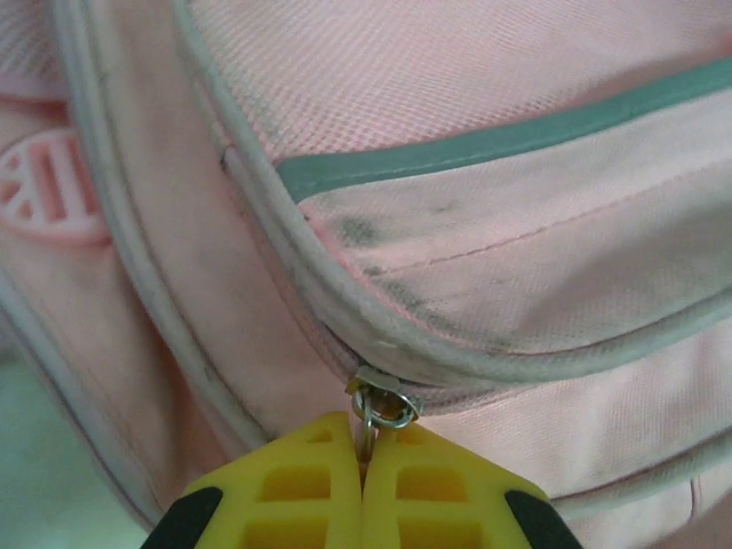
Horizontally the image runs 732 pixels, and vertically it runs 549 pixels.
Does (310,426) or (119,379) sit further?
(119,379)

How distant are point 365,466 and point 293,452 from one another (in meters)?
0.012

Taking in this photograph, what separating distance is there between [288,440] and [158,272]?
55 mm

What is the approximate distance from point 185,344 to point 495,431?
0.083 metres

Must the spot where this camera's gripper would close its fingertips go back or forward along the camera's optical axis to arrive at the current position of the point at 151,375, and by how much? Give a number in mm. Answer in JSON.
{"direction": "forward", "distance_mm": 23}

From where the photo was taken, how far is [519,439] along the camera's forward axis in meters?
0.123

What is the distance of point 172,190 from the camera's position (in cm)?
11.0

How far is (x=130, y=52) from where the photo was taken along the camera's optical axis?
11.3 cm

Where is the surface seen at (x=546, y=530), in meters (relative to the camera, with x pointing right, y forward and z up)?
(0.023, 0.056, -0.032)

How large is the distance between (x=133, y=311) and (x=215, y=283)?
2.7 centimetres

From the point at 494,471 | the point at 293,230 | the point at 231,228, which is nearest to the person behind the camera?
the point at 494,471

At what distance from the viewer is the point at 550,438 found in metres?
0.127

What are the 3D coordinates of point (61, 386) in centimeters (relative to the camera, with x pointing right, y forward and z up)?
(-7.0, 10.5, -2.5)

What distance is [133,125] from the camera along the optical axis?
11.1 cm

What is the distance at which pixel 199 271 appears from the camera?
0.358ft

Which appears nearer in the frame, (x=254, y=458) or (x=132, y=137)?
(x=254, y=458)

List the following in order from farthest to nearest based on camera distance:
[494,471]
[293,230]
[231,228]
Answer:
[231,228] → [293,230] → [494,471]

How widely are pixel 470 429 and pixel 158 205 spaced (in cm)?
9.7

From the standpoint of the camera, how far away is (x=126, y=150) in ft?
0.362

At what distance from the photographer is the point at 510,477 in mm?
68

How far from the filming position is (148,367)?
0.382ft

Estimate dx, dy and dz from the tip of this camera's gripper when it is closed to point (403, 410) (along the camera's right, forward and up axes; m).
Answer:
(0.008, -0.007, 0.009)

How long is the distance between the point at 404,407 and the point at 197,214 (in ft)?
0.220

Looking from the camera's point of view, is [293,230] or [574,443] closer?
[293,230]

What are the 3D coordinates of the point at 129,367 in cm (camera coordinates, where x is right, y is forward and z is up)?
(-5.8, 11.4, -2.3)

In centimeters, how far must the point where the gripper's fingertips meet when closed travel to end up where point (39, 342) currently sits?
8.0

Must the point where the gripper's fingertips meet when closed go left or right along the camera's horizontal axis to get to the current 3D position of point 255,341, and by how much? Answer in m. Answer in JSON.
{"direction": "left", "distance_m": 0.026}
